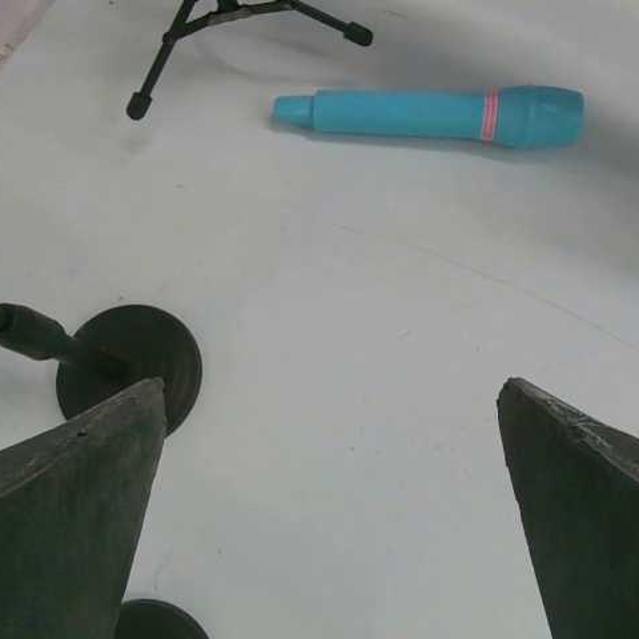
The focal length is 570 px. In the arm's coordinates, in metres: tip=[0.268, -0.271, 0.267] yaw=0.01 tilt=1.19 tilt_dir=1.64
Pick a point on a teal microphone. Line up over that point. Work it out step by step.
Teal microphone: pixel (518, 116)
Where the gripper would land: (386, 463)
Offset right in the picture: about 0.103 m
Offset up in the picture: about 0.240 m
Picture right, in the arm's axes = (cos(yaw), sin(yaw)) = (cos(0.01), sin(0.01)) = (1.000, 0.010)
Picture up, in the arm's axes = (-sin(yaw), cos(yaw)) = (-0.010, 1.000)
Move = offset right * picture right + offset up * picture up = 0.103 * (1.000, 0.010) + 0.240 * (-0.010, 1.000) = (0.101, 0.241) m
New position = tip + move = (0.268, -0.271) + (0.101, 0.241) = (0.369, -0.030) m
Length of the move = sqrt(0.101^2 + 0.241^2) = 0.261 m
Lined up already (within 0.02 m)? 0.261 >= 0.02, so no
